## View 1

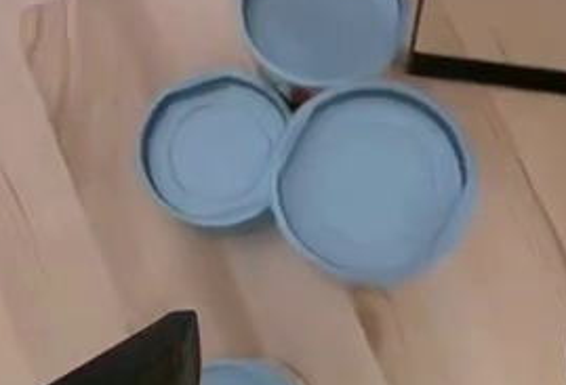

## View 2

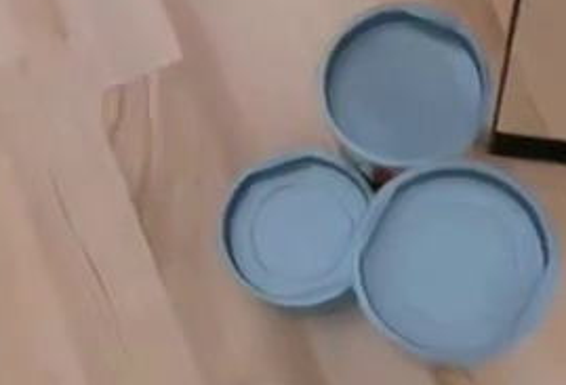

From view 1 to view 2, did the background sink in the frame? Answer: yes
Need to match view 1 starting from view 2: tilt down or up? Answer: down
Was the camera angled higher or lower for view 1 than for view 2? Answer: lower
